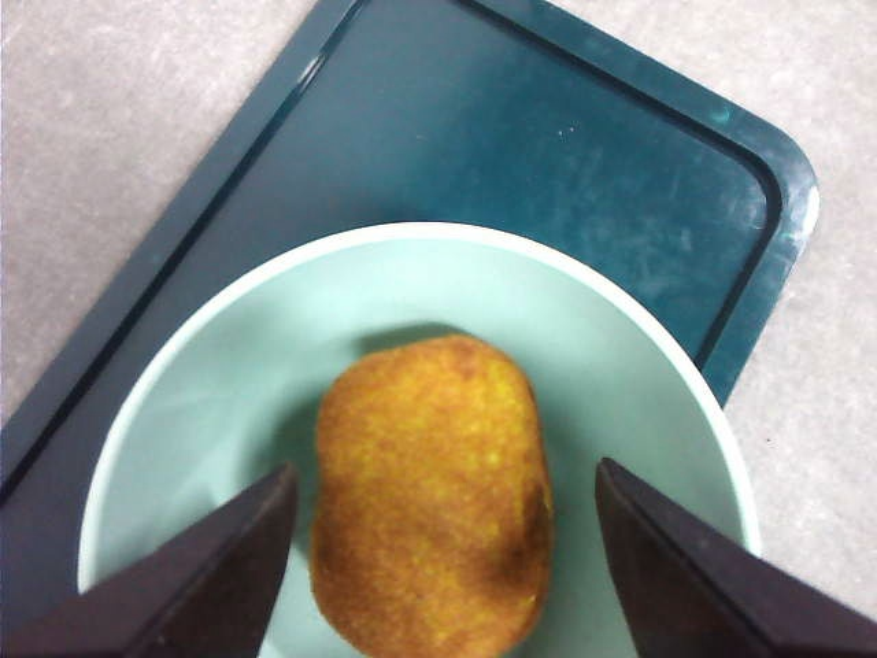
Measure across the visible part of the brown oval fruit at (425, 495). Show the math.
True size ≈ 5.1 cm
Edges: (318, 495), (551, 495)
Size in the image = 551 - 318 = 233 px
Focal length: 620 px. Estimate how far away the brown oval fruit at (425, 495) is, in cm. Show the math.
Distance from the camera = focal length * true size / size in the image = 620 * 5.1 / 233 = 13.6 cm
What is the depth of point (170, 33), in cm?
20.0
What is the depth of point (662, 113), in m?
0.195
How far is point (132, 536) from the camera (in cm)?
12.0
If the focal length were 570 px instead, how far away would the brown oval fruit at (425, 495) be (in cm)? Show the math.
Distance from the camera = focal length * true size / size in the image = 570 * 5.1 / 233 = 12.5 cm
